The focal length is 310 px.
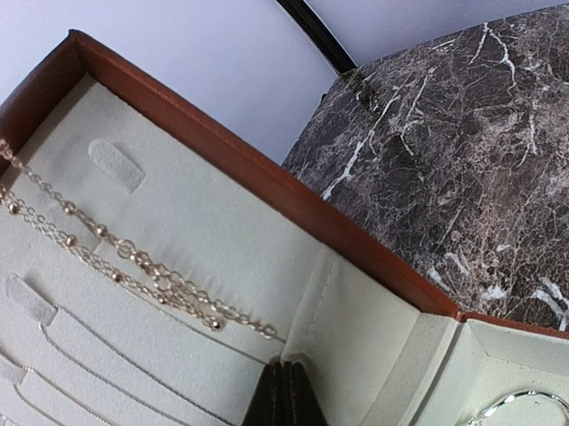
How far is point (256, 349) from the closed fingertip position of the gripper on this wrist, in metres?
0.014

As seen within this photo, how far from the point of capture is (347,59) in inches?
22.43

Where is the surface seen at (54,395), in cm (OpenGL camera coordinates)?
(-6.9, -5.6, -6.5)

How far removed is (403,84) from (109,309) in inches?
15.86

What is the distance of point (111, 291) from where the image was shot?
0.256 feet

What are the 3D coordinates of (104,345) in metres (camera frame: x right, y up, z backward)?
(-0.051, -0.039, -0.074)

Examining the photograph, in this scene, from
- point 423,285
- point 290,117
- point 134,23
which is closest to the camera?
point 423,285

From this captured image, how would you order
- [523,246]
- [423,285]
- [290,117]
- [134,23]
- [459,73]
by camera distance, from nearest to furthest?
[423,285], [523,246], [459,73], [134,23], [290,117]

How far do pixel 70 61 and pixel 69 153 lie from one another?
2.8cm

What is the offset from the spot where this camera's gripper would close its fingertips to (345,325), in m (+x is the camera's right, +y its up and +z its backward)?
(0.022, 0.014, -0.011)

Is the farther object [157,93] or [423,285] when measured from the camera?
[423,285]

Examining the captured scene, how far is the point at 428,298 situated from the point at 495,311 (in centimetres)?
7.8

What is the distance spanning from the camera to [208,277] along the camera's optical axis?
0.090 meters

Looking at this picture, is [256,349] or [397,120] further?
[397,120]

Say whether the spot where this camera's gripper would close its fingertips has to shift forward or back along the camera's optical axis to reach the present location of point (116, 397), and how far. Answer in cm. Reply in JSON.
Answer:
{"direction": "back", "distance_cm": 1.9}

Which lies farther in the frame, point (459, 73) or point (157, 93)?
point (459, 73)

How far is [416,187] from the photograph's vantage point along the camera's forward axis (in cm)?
23.9

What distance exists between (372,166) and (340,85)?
0.870 ft

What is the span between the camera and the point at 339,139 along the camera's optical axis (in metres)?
0.381

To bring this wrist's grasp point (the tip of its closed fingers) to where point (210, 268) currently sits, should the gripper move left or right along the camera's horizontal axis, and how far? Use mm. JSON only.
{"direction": "left", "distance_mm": 23}

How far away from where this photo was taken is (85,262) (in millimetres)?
76

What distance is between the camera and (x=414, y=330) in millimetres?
111

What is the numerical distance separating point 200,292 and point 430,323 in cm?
9.0

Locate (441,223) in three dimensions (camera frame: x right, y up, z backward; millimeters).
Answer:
(120, -6, -200)

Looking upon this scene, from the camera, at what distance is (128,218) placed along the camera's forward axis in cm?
8.2

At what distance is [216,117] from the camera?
43.4 cm

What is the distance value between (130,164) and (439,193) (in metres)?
0.217
